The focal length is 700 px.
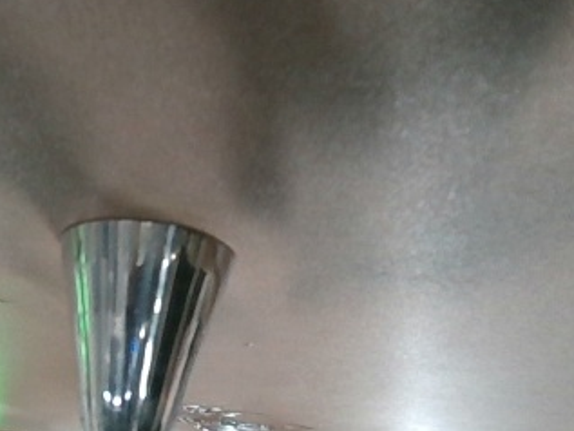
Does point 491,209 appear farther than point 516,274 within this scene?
No

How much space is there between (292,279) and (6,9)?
0.361ft

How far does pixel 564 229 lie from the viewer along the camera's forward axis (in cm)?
13.9

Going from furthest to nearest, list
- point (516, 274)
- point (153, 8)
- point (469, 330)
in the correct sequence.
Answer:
point (469, 330)
point (516, 274)
point (153, 8)

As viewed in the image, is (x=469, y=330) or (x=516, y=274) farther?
(x=469, y=330)

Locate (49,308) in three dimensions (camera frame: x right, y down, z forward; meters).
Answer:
(-0.079, 0.031, 0.224)

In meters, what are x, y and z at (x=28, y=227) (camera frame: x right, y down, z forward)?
(-0.058, 0.002, 0.152)

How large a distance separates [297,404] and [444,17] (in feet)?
1.138

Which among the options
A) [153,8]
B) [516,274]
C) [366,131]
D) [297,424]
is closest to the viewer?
[153,8]

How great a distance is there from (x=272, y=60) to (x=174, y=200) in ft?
0.163

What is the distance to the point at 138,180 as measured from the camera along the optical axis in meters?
0.126

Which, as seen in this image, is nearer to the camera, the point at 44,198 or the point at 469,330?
the point at 44,198

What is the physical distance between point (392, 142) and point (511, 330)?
4.75 inches

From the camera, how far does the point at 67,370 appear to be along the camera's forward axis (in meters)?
0.352

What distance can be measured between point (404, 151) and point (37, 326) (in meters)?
0.184

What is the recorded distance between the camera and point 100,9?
8.2 centimetres

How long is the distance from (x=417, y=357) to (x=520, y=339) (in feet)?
0.143

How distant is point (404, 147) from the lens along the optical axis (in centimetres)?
11.1

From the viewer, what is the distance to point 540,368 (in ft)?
0.863

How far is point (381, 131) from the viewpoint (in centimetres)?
10.7

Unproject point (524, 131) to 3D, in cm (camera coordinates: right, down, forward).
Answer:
(3.3, -1.2, 10.6)

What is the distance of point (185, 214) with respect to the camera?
5.54 inches

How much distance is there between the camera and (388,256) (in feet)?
0.519
